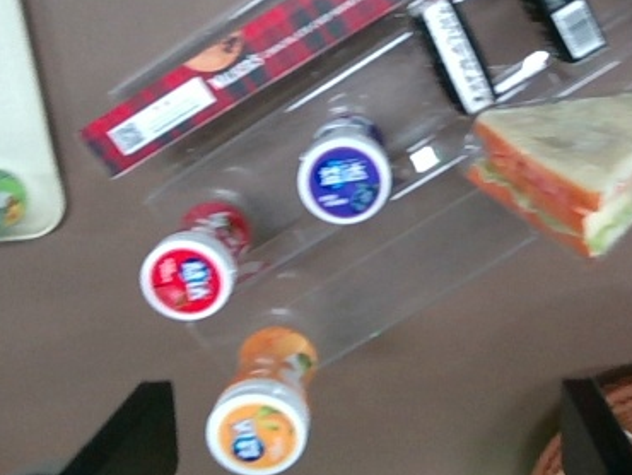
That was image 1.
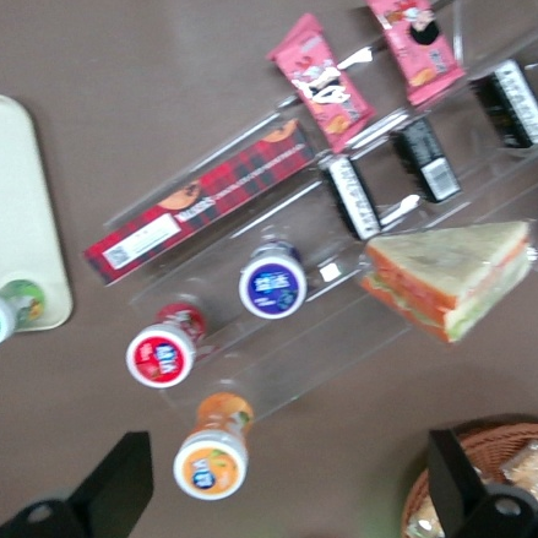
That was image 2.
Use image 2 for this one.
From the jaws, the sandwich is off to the right as seen in the photo.
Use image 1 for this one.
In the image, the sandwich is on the right.
